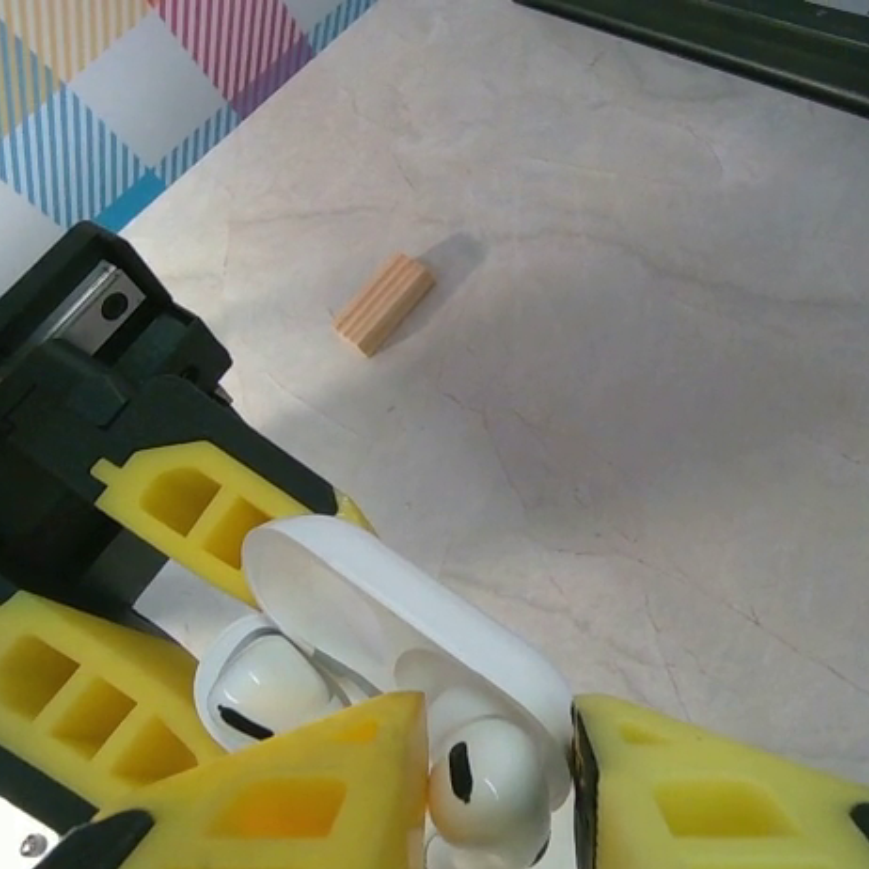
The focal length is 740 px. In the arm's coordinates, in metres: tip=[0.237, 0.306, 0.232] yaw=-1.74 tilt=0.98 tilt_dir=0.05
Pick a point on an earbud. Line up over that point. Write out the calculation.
Earbud: at (268, 691)
Where the gripper would land: (499, 732)
Gap right in the picture ≈ -0.039 m
Gap up in the picture ≈ 0.009 m
Picture right, in the arm's axes = (cos(yaw), sin(yaw)) = (cos(-1.74), sin(-1.74)) = (-0.168, -0.986)
Picture up, in the arm's axes = (-sin(yaw), cos(yaw)) = (0.986, -0.168)
Move = gap right × picture right + gap up × picture up = -0.039 × (-0.168, -0.986) + 0.009 × (0.986, -0.168) = (0.015, 0.037) m
Goal = tip + move = (0.237, 0.306) + (0.015, 0.037) = (0.252, 0.343) m
Length of the move = √(0.015² + 0.037²) = 0.040 m
Already lined up (within 0.02 m)? 0.040 ≥ 0.02, so no
